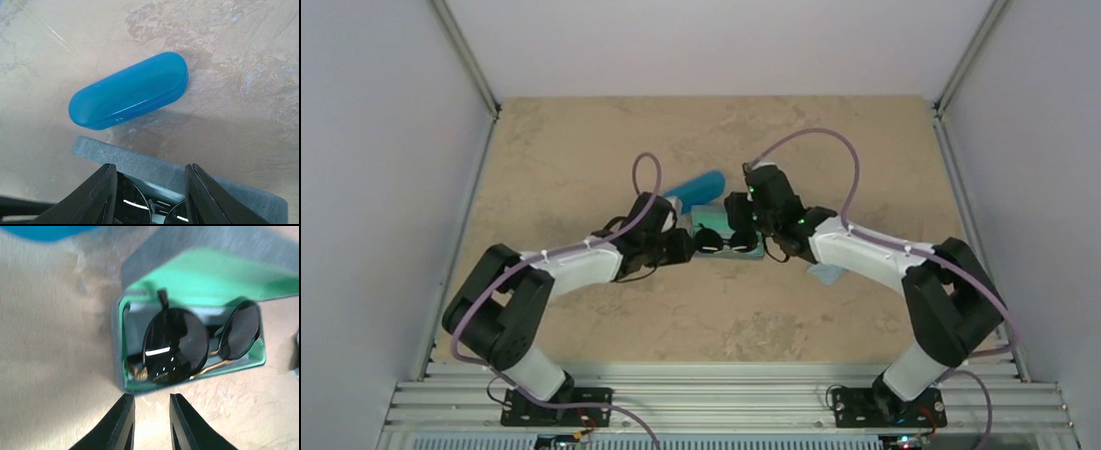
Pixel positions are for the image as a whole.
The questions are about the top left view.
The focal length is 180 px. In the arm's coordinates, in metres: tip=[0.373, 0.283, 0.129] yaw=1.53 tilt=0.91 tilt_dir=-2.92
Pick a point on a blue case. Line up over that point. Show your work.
Blue case: at (128, 91)
Spot straight below the gripper: (165, 178)
Error right in the picture ≈ -0.053 m
Error up in the picture ≈ 0.099 m
Picture right, in the arm's axes = (cos(yaw), sin(yaw)) = (cos(1.53), sin(1.53)) = (0.041, 0.999)
Picture up, in the arm's axes = (-sin(yaw), cos(yaw)) = (-0.999, 0.041)
Move = error right × picture right + error up × picture up = -0.053 × (0.041, 0.999) + 0.099 × (-0.999, 0.041) = (-0.101, -0.049) m
Target = tip + move = (0.373, 0.283) + (-0.101, -0.049) = (0.272, 0.234) m
Length of the move = √((-0.101)² + (-0.049)²) = 0.112 m
Already lined up (within 0.02 m)? 0.112 ≥ 0.02, so no
